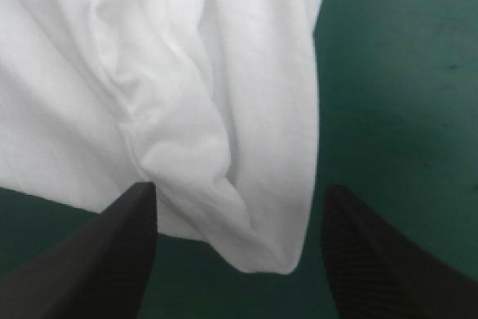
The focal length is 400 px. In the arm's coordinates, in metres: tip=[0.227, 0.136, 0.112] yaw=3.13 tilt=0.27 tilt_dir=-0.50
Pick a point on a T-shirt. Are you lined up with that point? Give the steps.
T-shirt: at (178, 92)
Spot straight below the gripper: (249, 189)
Gap right in the image ≈ -0.022 m
Gap up in the image ≈ 0.034 m
Image right, in the arm's axes = (cos(yaw), sin(yaw)) = (cos(3.13), sin(3.13)) = (-1.000, 0.012)
Image up, in the arm's axes = (-sin(yaw), cos(yaw)) = (-0.012, -1.000)
Move = gap right × image right + gap up × image up = -0.022 × (-1.000, 0.012) + 0.034 × (-0.012, -1.000) = (0.022, -0.034) m
Target = tip + move = (0.227, 0.136) + (0.022, -0.034) = (0.249, 0.102) m
Distance to move = √(0.022² + (-0.034)²) = 0.040 m
Lined up (within 0.02 m)? 0.040 ≥ 0.02, so no
